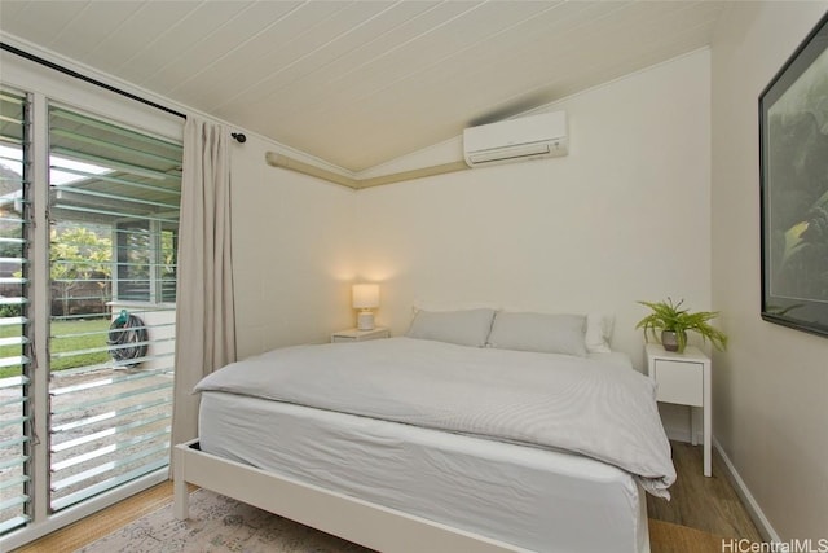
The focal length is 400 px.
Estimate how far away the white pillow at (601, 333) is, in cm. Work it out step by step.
Endpoints: (599, 313), (599, 353)
Real size ≈ 28.2 cm
Apparent size = 353 - 313 = 40 px
Distance from the camera = focal length * real size / apparent size = 400 * 28.2 / 40 = 282.0 cm
